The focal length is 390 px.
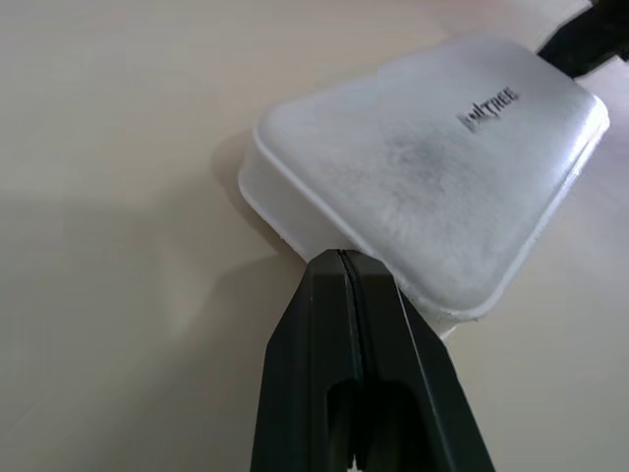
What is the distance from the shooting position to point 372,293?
2.77 inches

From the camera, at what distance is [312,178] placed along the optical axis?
99 mm

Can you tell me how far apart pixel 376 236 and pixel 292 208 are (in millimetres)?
25

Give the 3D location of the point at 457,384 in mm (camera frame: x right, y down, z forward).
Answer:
(22, 23, 60)

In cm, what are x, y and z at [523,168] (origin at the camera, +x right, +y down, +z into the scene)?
(7.0, -2.3, 12.9)

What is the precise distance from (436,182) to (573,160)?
0.072m

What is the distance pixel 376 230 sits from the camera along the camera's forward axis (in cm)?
9.4

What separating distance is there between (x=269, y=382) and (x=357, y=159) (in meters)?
0.067

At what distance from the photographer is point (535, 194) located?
12.2cm

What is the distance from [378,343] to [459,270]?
1.63 inches

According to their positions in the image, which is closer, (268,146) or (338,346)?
(338,346)

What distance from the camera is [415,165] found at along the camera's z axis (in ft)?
0.369

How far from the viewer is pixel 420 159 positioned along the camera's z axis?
0.376ft

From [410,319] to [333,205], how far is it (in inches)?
1.53

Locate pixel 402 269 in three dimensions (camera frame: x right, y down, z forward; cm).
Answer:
(2.1, 0.7, 9.1)

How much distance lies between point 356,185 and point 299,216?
17 millimetres

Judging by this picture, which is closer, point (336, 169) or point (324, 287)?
point (324, 287)

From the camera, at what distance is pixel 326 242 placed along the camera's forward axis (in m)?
0.102

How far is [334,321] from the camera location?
2.59 inches

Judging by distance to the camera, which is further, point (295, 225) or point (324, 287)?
point (295, 225)

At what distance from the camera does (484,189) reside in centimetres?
11.5
